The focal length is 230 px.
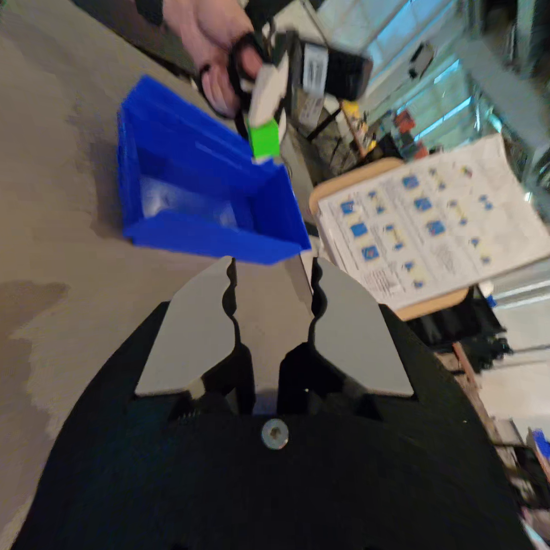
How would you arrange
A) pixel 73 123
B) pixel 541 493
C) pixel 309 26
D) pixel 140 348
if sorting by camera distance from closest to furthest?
pixel 140 348 → pixel 73 123 → pixel 541 493 → pixel 309 26

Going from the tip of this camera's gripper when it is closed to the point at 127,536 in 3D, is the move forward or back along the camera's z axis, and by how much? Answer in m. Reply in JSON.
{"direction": "back", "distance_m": 0.107}

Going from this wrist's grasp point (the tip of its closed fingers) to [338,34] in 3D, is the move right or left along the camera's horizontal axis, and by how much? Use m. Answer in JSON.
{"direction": "right", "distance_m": 1.211}

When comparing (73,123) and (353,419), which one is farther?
(73,123)

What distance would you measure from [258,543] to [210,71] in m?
0.34

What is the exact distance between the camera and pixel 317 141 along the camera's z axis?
3956 millimetres

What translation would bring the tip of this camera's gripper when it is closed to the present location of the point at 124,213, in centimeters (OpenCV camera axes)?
(-19.2, -7.1, 15.0)

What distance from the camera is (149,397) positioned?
0.06 meters

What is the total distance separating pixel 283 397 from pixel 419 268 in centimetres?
36.7

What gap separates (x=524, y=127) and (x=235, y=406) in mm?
5916

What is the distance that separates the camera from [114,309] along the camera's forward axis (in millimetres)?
263

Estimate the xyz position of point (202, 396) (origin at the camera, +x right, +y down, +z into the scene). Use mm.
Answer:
(-20, 34, 65)

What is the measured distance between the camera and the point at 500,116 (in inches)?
158.59

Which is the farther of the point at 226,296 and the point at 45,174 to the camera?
the point at 45,174

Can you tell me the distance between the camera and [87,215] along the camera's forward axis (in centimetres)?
28.2

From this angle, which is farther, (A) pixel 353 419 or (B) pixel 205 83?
(B) pixel 205 83

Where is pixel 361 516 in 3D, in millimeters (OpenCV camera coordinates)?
(15, 41, 40)

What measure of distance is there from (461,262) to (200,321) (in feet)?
1.83

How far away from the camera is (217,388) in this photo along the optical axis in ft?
0.23

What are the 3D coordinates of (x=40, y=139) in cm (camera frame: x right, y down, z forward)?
(-28.3, -16.4, 27.9)

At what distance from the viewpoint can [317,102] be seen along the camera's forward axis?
3494 millimetres

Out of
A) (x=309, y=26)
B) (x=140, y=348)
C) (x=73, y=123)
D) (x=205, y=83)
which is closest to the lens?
(x=140, y=348)

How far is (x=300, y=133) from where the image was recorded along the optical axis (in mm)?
3522

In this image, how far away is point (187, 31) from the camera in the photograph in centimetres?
23.8

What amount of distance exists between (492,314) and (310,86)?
6.737ft

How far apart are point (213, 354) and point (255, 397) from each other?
31.8 cm

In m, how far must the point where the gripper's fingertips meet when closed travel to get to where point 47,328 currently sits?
0.23
